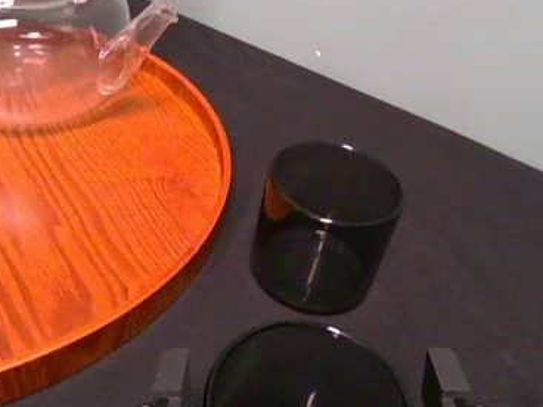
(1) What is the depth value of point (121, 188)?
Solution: ~0.325 m
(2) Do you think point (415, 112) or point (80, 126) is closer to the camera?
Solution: point (80, 126)
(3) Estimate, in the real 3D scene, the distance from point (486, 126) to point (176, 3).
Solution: ~0.311 m
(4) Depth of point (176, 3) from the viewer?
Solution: ~0.557 m
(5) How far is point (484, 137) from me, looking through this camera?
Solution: ~0.456 m
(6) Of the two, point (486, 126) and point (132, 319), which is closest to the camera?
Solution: point (132, 319)
